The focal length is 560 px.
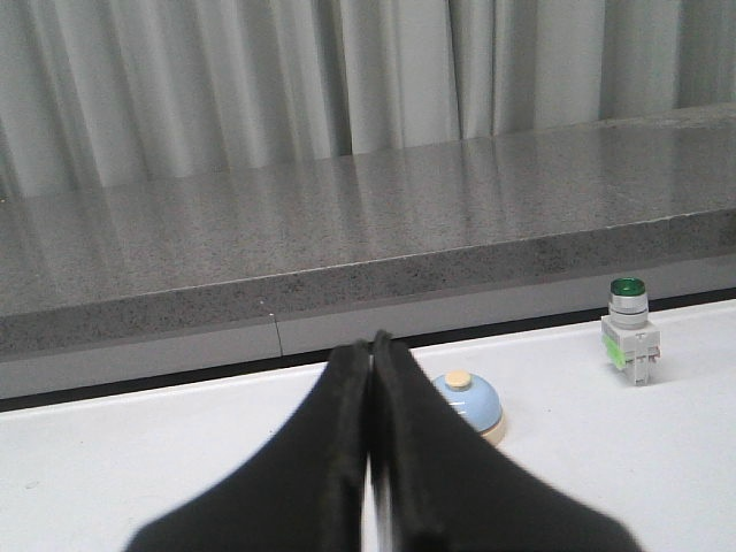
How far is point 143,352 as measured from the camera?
0.537 m

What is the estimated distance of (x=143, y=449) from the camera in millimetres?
458

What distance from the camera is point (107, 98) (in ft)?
3.512

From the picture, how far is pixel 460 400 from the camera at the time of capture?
403 mm

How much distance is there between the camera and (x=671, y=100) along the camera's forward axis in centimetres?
114.6

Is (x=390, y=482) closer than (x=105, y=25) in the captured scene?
Yes

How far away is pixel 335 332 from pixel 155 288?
173 mm

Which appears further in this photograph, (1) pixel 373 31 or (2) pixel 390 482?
(1) pixel 373 31

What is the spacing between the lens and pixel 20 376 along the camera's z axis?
20.98 inches

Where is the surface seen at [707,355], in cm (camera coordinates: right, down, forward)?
(27.8, 8.7, 46.7)

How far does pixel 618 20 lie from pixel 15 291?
1125mm

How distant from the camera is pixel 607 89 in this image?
1.164 metres

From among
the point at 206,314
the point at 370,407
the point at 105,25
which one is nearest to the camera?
the point at 370,407

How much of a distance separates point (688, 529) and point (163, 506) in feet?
1.081

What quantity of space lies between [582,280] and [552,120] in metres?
0.692

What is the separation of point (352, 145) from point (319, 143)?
6.7cm

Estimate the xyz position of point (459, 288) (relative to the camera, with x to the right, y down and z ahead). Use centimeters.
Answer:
(8.5, 3.5, 53.2)

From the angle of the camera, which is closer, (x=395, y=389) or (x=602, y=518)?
(x=602, y=518)

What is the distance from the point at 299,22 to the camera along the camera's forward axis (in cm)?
104.3

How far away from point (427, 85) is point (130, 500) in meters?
0.885

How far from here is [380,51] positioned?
108.1 cm

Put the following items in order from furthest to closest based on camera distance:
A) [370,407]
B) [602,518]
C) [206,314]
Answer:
[206,314] > [370,407] > [602,518]

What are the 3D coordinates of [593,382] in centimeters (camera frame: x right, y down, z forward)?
(18.2, 10.6, 45.8)
